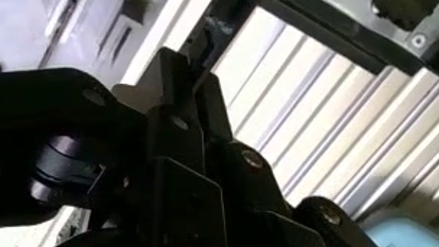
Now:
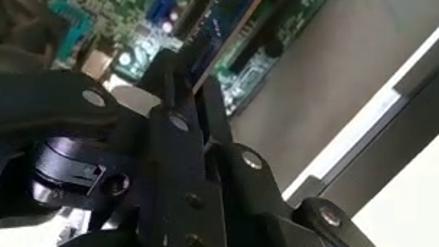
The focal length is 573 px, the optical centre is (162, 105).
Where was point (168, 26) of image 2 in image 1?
out of view
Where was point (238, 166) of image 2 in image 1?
on the gripper
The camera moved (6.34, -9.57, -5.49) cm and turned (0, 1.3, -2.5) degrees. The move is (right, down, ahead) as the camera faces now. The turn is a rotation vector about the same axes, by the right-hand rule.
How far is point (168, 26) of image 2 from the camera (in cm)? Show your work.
Match in image 1: out of view, so can't triangulate
Estimated depth ~ 34.4 cm
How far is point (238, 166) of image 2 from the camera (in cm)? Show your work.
Match in image 1: it moves with the camera, so can't triangulate
Estimated depth ~ 11.8 cm
